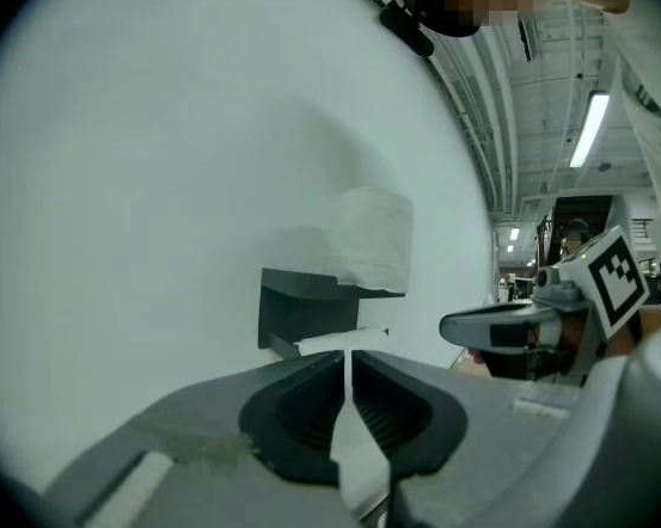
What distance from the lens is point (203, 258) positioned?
0.166 meters

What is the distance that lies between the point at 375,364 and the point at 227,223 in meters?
0.190

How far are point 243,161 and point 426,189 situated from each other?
1.734 feet

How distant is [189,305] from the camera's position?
0.158 m

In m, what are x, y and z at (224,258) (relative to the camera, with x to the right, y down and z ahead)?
(-0.114, -0.005, 0.179)

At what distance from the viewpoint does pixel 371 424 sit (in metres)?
0.080

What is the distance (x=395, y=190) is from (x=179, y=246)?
1.340 feet

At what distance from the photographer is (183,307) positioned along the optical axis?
15.4 centimetres

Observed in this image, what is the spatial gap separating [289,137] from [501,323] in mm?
318

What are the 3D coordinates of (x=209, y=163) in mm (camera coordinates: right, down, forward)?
(-131, -107, 159)

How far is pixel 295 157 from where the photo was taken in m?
0.224

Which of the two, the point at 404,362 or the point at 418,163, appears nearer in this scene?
the point at 404,362

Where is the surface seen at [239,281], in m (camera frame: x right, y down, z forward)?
(-0.102, 0.020, 0.191)

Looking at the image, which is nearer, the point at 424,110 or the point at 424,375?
the point at 424,375

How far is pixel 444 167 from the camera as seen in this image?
64.0 centimetres

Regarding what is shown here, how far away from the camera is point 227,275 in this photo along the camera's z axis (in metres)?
0.183

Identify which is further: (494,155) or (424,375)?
(494,155)

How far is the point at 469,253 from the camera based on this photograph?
92.6 cm

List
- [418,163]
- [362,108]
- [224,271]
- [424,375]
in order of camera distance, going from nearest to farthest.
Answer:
[424,375] → [224,271] → [362,108] → [418,163]

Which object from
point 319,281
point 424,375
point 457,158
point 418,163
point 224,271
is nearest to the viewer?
point 424,375

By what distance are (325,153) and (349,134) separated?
0.084 metres

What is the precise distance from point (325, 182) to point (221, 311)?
0.222 meters

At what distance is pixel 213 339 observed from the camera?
0.565 feet
